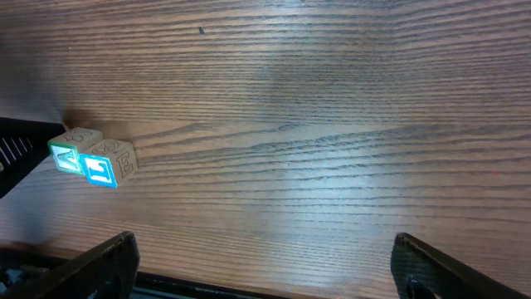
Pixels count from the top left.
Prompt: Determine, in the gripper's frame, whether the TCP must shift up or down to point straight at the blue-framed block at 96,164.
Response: Down

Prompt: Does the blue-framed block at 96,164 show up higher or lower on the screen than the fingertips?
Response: Higher

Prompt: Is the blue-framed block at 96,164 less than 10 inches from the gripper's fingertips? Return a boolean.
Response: True

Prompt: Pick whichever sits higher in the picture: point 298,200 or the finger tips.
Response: Point 298,200

